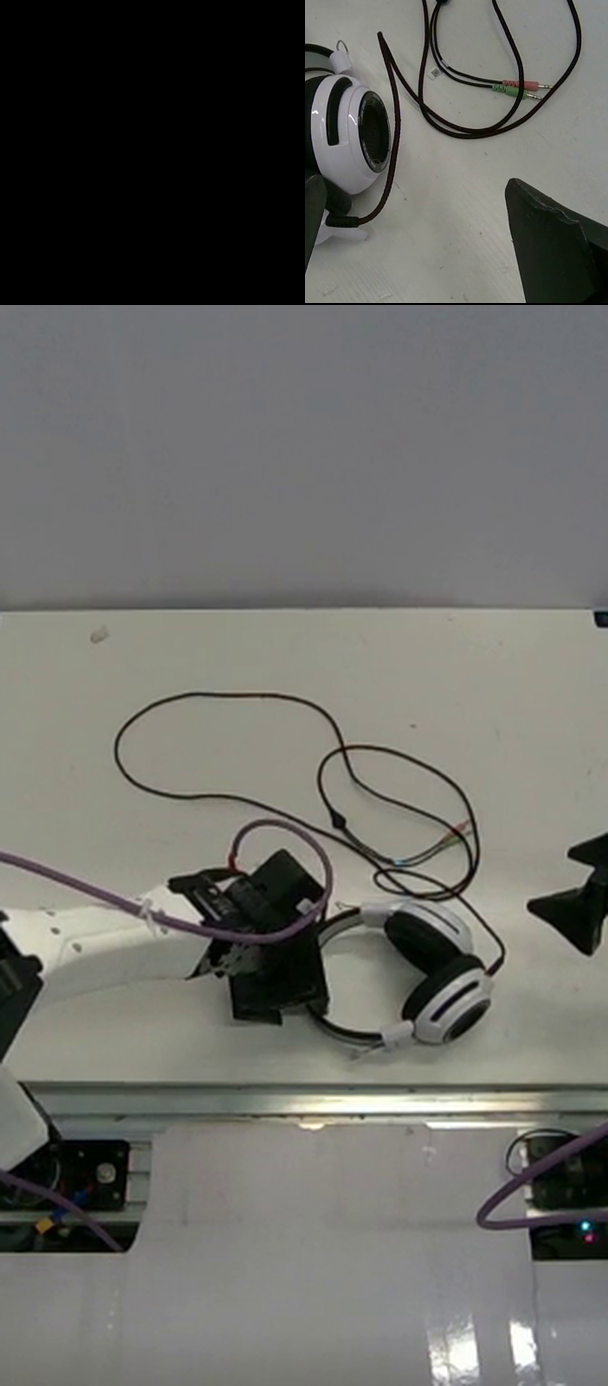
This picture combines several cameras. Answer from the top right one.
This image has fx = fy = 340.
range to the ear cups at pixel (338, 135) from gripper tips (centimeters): 11.0
